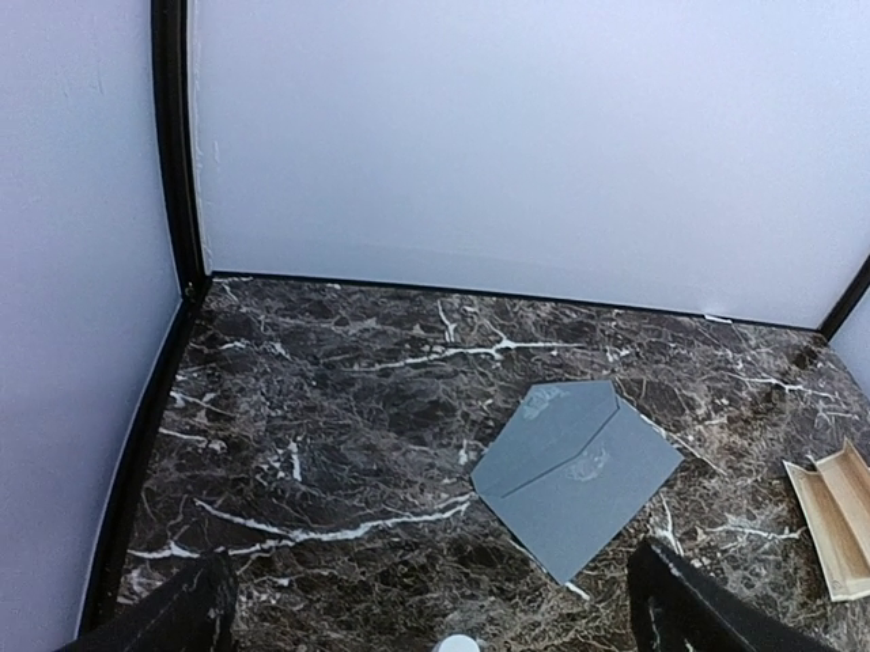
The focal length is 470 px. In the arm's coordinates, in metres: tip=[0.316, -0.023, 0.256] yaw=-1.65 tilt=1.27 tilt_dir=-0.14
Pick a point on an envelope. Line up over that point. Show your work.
Envelope: pixel (575, 462)
Going straight down, the gripper lands: below the image
Error right in the image ≈ 0.187 m
Error up in the image ≈ 0.194 m
Image right, in the arm's axes = (cos(yaw), sin(yaw)) = (cos(-1.65), sin(-1.65)) = (-0.079, -0.997)
Image up, in the arm's axes = (-sin(yaw), cos(yaw)) = (0.997, -0.079)
Move = error right * image right + error up * image up = 0.187 * (-0.079, -0.997) + 0.194 * (0.997, -0.079) = (0.179, -0.202) m
Target = tip + move = (0.316, -0.023) + (0.179, -0.202) = (0.495, -0.225) m
Distance to move = sqrt(0.179^2 + (-0.202)^2) = 0.270 m
Already lined up (within 0.02 m)? 0.270 >= 0.02, so no
